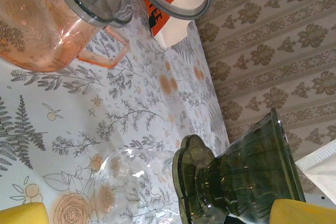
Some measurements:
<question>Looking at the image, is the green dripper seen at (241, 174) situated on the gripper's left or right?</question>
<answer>Right.</answer>
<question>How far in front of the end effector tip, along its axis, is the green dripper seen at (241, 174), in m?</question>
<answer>0.054 m.</answer>
